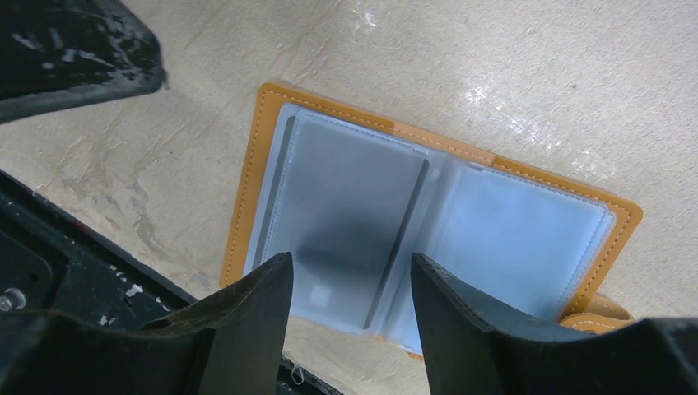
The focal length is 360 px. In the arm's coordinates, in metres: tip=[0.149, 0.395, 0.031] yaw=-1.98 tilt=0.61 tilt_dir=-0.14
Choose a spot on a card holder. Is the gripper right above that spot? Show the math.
Card holder: at (365, 192)
Where the gripper would land: (356, 255)
Offset right in the image ≈ 0.004 m
Offset up in the image ≈ 0.028 m
Image right, in the arm's axes = (cos(yaw), sin(yaw)) = (cos(-1.98), sin(-1.98)) = (-0.398, -0.917)
Image up, in the arm's axes = (-sin(yaw), cos(yaw)) = (0.917, -0.398)
Move = offset right × image right + offset up × image up = 0.004 × (-0.398, -0.917) + 0.028 × (0.917, -0.398) = (0.024, -0.015) m
Target = tip + move = (0.149, 0.395) + (0.024, -0.015) = (0.173, 0.380) m
Distance to move = √(0.024² + (-0.015)²) = 0.028 m
Lined up (within 0.02 m)? 0.028 ≥ 0.02, so no
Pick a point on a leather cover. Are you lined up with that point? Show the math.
Leather cover: at (594, 314)
Where the gripper would land: (356, 255)
Offset right in the image ≈ 0.096 m
Offset up in the image ≈ -0.015 m
Image right, in the arm's axes = (cos(yaw), sin(yaw)) = (cos(-1.98), sin(-1.98)) = (-0.398, -0.917)
Image up, in the arm's axes = (-sin(yaw), cos(yaw)) = (0.917, -0.398)
Move = offset right × image right + offset up × image up = 0.096 × (-0.398, -0.917) + (-0.015) × (0.917, -0.398) = (-0.052, -0.082) m
Target = tip + move = (0.149, 0.395) + (-0.052, -0.082) = (0.097, 0.313) m
Distance to move = √((-0.052)² + (-0.082)²) = 0.097 m
Lined up (within 0.02 m)? 0.097 ≥ 0.02, so no
